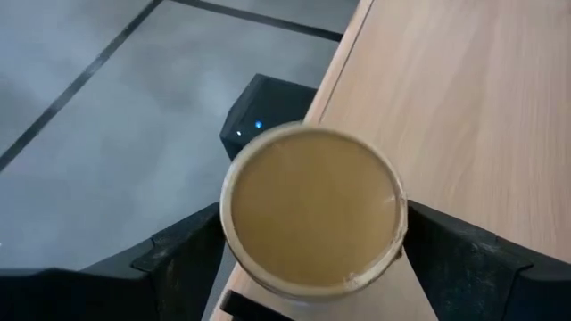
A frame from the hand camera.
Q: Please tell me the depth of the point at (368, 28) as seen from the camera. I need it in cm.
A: 29.1 centimetres
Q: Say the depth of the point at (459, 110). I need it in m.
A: 0.238 metres
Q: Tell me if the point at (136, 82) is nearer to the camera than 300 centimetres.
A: yes
